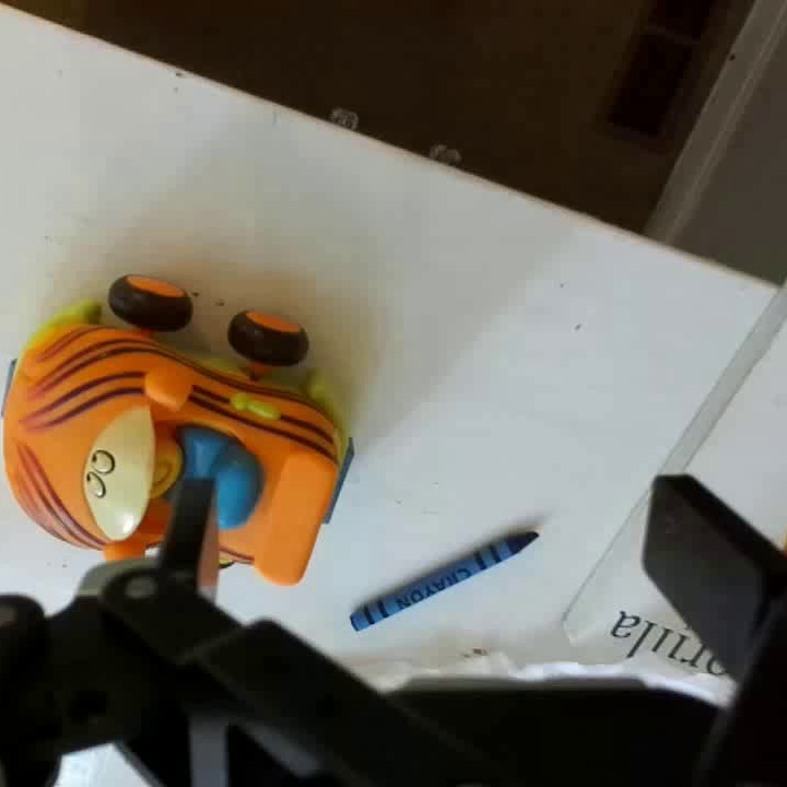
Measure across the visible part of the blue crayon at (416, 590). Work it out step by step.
Real size ≈ 8.5 cm
Opposite edges: (351, 622), (536, 533)
Apparent size = √((536 − 351)² + (622 − 533)²) = 205 px
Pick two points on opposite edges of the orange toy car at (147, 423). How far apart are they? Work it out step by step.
Real size ≈ 11.4 cm
Opposite edges: (10, 379), (339, 485)
Apparent size = √((339 − 10)² + (485 − 379)²) = 346 px
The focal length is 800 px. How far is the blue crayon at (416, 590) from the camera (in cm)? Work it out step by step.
Depth = focal length × real size ÷ apparent size = 800 × 8.5 ÷ 205 = 33.2 cm
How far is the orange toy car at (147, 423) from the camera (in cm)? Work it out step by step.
Depth = focal length × real size ÷ apparent size = 800 × 11.4 ÷ 346 = 26.4 cm
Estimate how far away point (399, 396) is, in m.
0.305
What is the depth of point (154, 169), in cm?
27.5
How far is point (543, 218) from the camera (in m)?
0.280
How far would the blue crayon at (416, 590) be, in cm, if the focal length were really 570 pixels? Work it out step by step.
Depth = focal length × real size ÷ apparent size = 570 × 8.5 ÷ 205 = 23.6 cm
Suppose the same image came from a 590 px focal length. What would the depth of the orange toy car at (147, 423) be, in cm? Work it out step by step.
Depth = focal length × real size ÷ apparent size = 590 × 11.4 ÷ 346 = 19.4 cm
